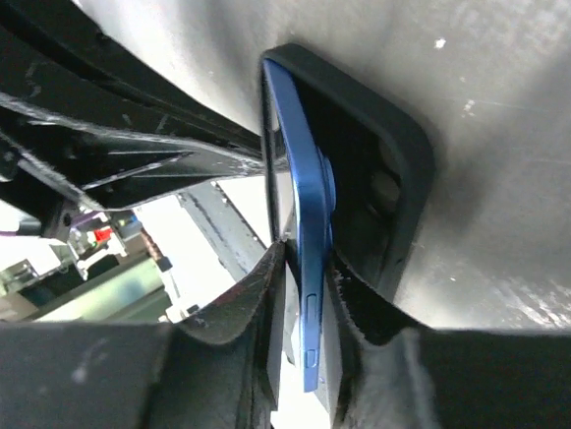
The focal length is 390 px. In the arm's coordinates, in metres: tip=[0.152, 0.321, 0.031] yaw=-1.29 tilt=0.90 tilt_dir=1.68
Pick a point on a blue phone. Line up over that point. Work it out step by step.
Blue phone: at (300, 175)
Where the gripper would land: (345, 223)
Error right in the image ≈ 0.016 m, ignoring height (the point only appears left of the landing spot because of the viewpoint)
Error up in the image ≈ 0.054 m
Image right, in the arm's axes = (cos(yaw), sin(yaw)) = (cos(-1.29), sin(-1.29)) = (0.277, -0.961)
Image up, in the arm's axes = (-sin(yaw), cos(yaw)) = (0.961, 0.277)
Move = error right × image right + error up × image up = 0.016 × (0.277, -0.961) + 0.054 × (0.961, 0.277) = (0.056, 0.000) m
Goal = tip + move = (0.152, 0.321) + (0.056, 0.000) = (0.208, 0.321) m
Distance to move = √(0.056² + 0.000²) = 0.056 m
Already lined up (within 0.02 m)? 0.056 ≥ 0.02, so no
